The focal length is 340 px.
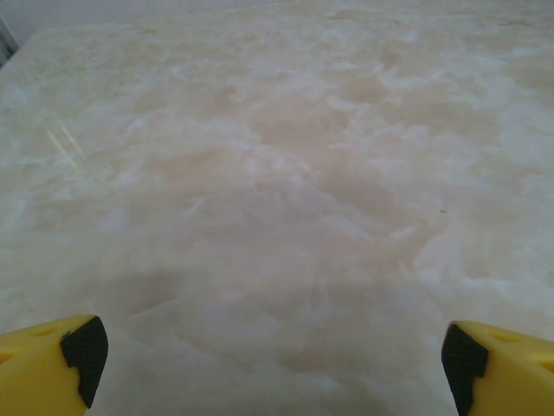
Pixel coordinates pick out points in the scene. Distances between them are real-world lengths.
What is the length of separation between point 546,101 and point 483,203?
0.115 meters

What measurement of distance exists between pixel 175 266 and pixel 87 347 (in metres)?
0.092

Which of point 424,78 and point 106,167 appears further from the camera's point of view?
point 424,78

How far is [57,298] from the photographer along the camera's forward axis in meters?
0.172

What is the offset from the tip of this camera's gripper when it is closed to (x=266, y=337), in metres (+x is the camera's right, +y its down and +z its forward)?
(-0.003, 0.021, 0.056)

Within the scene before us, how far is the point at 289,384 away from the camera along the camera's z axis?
0.137 m

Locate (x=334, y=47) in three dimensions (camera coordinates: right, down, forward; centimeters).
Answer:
(5.8, -15.1, 31.2)

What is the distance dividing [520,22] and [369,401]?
358 mm

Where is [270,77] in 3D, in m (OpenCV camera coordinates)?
(-0.001, -0.113, 0.288)

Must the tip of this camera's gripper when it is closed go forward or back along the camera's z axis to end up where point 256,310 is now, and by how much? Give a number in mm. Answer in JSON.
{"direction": "forward", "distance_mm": 64}

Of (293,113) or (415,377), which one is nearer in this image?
(415,377)

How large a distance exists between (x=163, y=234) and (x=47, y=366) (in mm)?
123

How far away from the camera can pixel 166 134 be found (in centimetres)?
25.1

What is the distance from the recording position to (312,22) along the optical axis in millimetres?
349

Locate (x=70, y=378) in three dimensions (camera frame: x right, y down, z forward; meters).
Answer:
(-0.047, 0.039, 0.079)

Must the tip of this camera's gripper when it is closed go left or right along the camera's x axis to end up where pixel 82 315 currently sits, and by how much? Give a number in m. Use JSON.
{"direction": "left", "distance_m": 0.051}

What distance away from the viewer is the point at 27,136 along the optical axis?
0.877 feet

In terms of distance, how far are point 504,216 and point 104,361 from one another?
0.635 ft

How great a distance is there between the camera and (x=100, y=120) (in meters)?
0.272

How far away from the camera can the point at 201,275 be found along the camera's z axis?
17.3 centimetres

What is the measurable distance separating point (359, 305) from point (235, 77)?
222 mm

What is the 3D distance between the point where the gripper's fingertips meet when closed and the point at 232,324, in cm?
6.6

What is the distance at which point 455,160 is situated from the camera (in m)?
0.207

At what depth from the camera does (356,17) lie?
347 millimetres

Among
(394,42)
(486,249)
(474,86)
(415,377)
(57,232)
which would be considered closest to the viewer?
(415,377)

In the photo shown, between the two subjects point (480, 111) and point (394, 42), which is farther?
point (394, 42)

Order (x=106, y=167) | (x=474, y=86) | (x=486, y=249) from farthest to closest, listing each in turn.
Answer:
1. (x=474, y=86)
2. (x=106, y=167)
3. (x=486, y=249)
